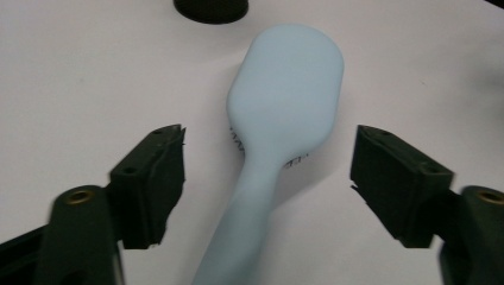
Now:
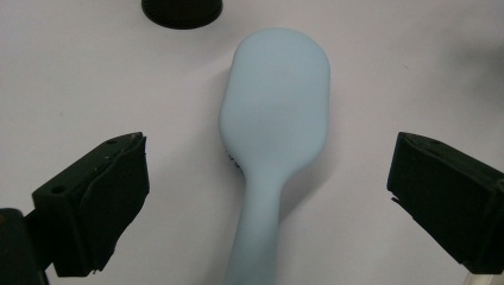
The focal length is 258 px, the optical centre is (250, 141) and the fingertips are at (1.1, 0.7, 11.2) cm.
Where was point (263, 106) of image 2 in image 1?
[272, 90]
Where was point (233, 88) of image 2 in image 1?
[245, 70]
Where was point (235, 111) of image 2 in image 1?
[244, 90]
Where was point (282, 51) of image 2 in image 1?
[298, 44]
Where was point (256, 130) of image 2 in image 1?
[262, 110]
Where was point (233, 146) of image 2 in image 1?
[238, 123]
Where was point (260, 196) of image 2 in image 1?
[259, 170]
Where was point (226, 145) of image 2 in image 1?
[232, 122]
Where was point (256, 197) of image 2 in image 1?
[253, 171]
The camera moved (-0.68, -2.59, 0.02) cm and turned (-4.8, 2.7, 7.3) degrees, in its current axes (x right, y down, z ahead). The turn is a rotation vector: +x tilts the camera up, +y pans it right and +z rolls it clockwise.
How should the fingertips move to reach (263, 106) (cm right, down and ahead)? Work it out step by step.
Same point in image 1: (272, 90)
Lens distortion: small
Corrected for the turn = (272, 90) rotated by (4.8, -2.7, -7.3) degrees = (252, 66)
Parallax in y = 66 - 106 = -40 px
Pixels from centre = 66 - 141 = -75 px
Depth = (focal length * move down - pixels from centre * move ahead) / parallax = (258 * (-2.59) - (-75) * 0.02) / (-40) = (-668.22 - (-1.5)) / (-40) = -666.72 / (-40) = 16.7 cm
Right of the camera = (x - centre x) * depth / focal length = (263 - 250) * 16.7 / 258 = 0.8 cm
Down from the camera = (y - centre y) * depth / focal length = (106 - 141) * 16.7 / 258 = -2.3 cm
From the fingertips = (right, down, depth) - fingertips = (0.8, -2.3, 16.7) - (1.1, 0.7, 11.2) = (-0.3, -3.0, 5.5) cm
Would the fingertips close on that exact spot? no
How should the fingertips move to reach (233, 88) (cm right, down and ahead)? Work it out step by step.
Same point in image 1: (245, 70)
Lens distortion: small
Corrected for the turn = (245, 70) rotated by (4.8, -2.7, -7.3) degrees = (222, 48)
Parallax in y = 48 - 88 = -40 px
Pixels from centre = 48 - 141 = -93 px
Depth = (focal length * move down - pixels from centre * move ahead) / parallax = (258 * (-2.59) - (-93) * 0.02) / (-40) = (-668.22 - (-1.86)) / (-40) = -666.36 / (-40) = 16.7 cm
Right of the camera = (x - centre x) * depth / focal length = (233 - 250) * 16.7 / 258 = -1.1 cm
Down from the camera = (y - centre y) * depth / focal length = (88 - 141) * 16.7 / 258 = -3.4 cm
From the fingertips = (right, down, depth) - fingertips = (-1.1, -3.4, 16.7) - (1.1, 0.7, 11.2) = (-2.2, -4.1, 5.5) cm
Would the fingertips close on that exact spot? no
